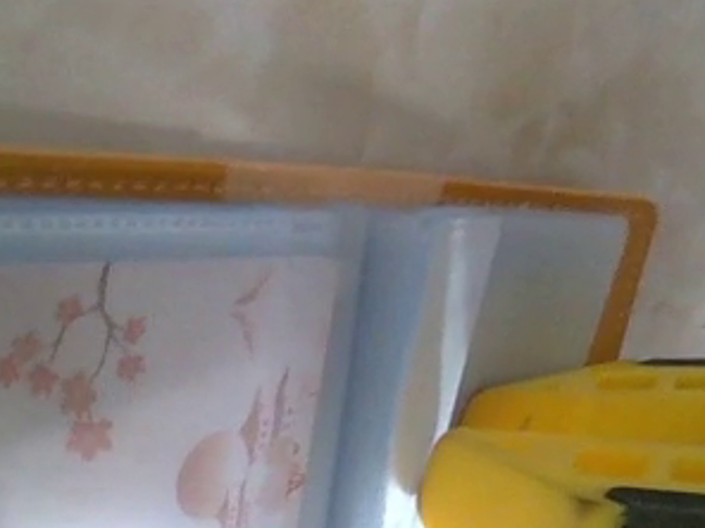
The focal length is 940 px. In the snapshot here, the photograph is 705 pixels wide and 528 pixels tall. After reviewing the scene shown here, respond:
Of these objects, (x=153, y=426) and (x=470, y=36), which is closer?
(x=153, y=426)

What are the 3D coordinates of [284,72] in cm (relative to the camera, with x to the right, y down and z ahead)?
(-0.9, -2.5, 12.9)

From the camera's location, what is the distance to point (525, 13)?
16.1 centimetres

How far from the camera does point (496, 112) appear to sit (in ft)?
0.531

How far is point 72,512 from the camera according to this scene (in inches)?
4.27

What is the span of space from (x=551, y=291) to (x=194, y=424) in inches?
3.10

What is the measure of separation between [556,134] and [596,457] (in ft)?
0.214

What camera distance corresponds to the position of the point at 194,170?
122 millimetres

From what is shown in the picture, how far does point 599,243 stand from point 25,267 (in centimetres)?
11.5

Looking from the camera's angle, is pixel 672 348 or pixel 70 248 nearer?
pixel 70 248

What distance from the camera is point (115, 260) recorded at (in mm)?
107

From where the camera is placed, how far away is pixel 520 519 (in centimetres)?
12.8

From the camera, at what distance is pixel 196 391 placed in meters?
0.120

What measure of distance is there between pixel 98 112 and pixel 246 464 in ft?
0.171

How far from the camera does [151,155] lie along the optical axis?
11.8cm

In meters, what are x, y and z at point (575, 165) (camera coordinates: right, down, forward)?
(0.041, -0.018, 0.181)

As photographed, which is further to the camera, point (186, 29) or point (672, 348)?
point (672, 348)

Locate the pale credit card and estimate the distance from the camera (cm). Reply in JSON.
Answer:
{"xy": [158, 493], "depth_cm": 11.9}
